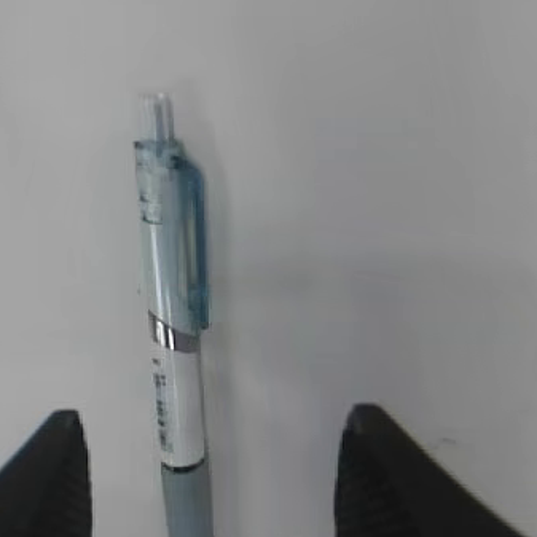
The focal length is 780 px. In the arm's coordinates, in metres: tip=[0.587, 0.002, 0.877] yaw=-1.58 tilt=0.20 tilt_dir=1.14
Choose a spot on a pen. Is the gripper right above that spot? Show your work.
Pen: pixel (172, 223)
Where the gripper would land: (260, 261)
Error right in the picture ≈ -0.021 m
Error up in the picture ≈ 0.011 m
Picture right, in the arm's axes = (cos(yaw), sin(yaw)) = (cos(-1.58), sin(-1.58)) = (-0.009, -1.000)
Picture up, in the arm's axes = (-sin(yaw), cos(yaw)) = (1.000, -0.009)
Move = error right · picture right + error up · picture up = -0.021 · (-0.009, -1.000) + 0.011 · (1.000, -0.009) = (0.011, 0.021) m
Target = tip + move = (0.587, 0.002) + (0.011, 0.021) = (0.598, 0.023) m
Distance to move = √(0.011² + 0.021²) = 0.024 m
Lined up (within 0.02 m)? 0.024 ≥ 0.02, so no
